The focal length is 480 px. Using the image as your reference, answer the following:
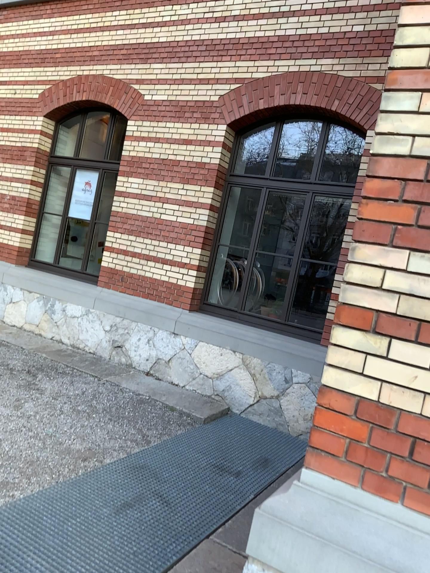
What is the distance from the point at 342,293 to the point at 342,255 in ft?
0.43

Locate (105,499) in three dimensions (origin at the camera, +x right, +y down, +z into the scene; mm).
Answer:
(-701, 1408, 3057)

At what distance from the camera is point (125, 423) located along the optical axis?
439 centimetres

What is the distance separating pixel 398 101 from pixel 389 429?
1039 mm

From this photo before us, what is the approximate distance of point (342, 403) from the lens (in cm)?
154

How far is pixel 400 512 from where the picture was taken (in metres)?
1.44

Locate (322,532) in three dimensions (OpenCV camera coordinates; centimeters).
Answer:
(33, 78, 146)

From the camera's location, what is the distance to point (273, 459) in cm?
424

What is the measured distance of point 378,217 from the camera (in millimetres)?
1526

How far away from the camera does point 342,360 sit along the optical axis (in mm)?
1564

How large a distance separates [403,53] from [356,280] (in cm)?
75

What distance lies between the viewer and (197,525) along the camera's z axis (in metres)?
2.95

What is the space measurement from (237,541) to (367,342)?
6.24 ft

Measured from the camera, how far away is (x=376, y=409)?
149cm

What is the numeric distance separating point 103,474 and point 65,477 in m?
0.27

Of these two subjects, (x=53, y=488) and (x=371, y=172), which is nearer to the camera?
(x=371, y=172)

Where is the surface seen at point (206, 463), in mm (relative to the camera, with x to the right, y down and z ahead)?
(-68, 1510, 3920)

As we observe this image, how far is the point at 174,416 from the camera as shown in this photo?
15.8 feet

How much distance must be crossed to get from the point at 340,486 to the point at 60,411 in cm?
338
